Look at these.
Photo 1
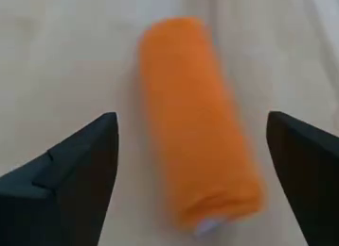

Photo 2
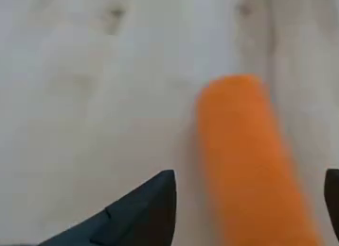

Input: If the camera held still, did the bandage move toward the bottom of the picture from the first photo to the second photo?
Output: Yes
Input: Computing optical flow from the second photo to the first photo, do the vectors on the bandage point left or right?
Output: Left
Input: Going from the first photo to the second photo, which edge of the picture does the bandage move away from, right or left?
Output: Left
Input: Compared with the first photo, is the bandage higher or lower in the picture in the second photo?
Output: Lower
